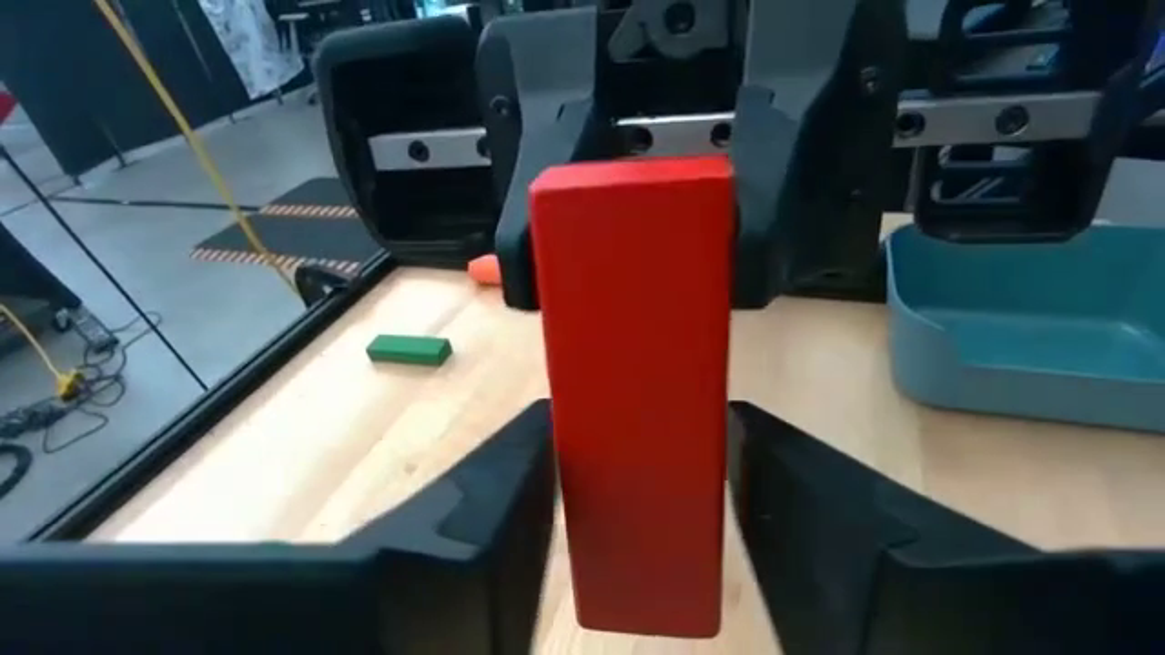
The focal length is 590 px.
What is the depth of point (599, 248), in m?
0.077
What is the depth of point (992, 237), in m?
0.140
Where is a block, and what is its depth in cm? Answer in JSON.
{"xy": [397, 348], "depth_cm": 53.2}
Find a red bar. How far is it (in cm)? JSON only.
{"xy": [632, 219], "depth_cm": 7.5}
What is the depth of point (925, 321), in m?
0.369
